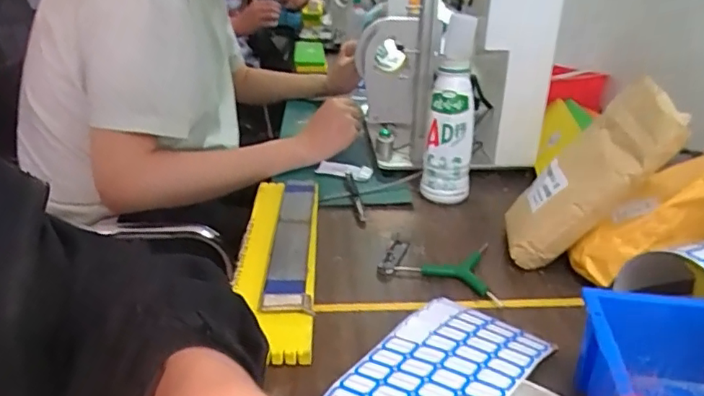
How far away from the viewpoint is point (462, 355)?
0.460 metres

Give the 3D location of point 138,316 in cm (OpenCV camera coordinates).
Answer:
(-11.5, 6.4, 29.9)

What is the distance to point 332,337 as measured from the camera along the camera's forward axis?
551mm

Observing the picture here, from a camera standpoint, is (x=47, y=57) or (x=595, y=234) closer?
(x=595, y=234)

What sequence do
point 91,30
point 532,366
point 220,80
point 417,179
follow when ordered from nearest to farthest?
1. point 532,366
2. point 91,30
3. point 417,179
4. point 220,80

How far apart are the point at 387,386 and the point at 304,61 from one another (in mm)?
1467

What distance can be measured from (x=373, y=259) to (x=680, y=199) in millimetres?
318

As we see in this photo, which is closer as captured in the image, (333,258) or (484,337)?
(484,337)

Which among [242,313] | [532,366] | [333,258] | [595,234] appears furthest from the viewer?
[333,258]

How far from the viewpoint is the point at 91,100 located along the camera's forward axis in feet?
2.497

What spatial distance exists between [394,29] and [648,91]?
55.7 centimetres

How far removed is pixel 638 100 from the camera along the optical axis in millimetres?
589

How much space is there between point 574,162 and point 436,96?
19.9cm

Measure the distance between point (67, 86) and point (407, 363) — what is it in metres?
0.614

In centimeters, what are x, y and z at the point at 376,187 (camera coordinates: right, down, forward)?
(3.8, -1.6, 83.6)

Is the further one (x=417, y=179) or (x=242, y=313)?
(x=417, y=179)

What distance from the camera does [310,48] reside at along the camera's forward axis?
5.652 feet

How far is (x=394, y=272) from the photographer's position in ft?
2.019

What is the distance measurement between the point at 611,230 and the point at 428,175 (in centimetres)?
26.7

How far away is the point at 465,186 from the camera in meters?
0.786

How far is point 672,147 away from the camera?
53.9cm

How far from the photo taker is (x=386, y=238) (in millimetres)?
679

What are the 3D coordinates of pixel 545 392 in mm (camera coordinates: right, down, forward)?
(149, 150, 426)
